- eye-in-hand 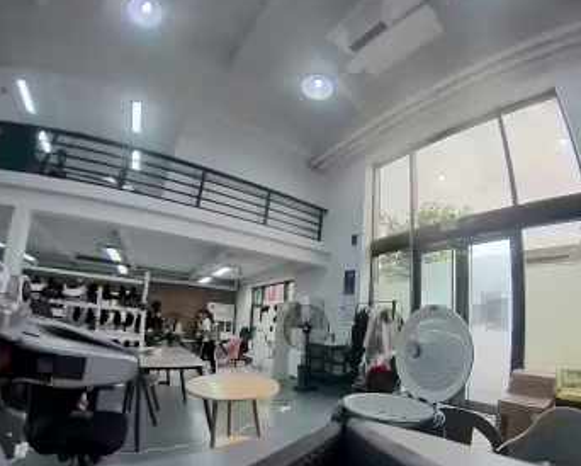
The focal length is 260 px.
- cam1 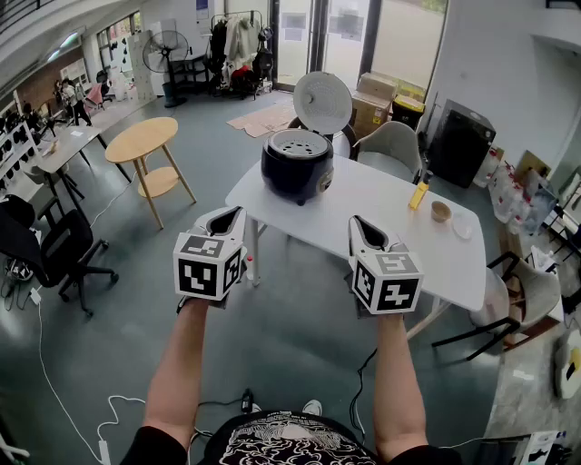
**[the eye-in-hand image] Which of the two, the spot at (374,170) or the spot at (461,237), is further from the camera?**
The spot at (374,170)

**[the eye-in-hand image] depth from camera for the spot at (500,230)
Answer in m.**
3.44 meters

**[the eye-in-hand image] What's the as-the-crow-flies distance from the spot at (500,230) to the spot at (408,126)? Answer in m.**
3.33 meters

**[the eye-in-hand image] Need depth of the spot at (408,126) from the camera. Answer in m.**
5.66 meters

